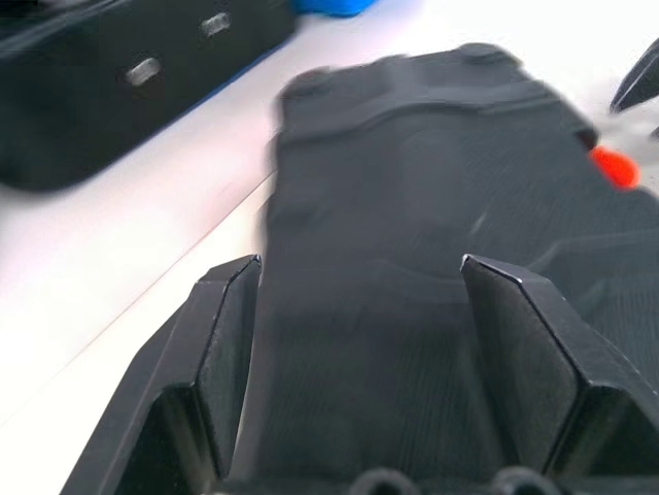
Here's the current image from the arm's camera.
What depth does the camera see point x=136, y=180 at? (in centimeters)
30

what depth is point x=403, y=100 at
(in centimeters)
20

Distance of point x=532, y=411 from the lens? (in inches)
3

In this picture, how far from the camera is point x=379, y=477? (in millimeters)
53

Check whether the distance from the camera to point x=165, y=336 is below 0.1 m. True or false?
True

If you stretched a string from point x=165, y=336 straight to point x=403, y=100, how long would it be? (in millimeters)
167

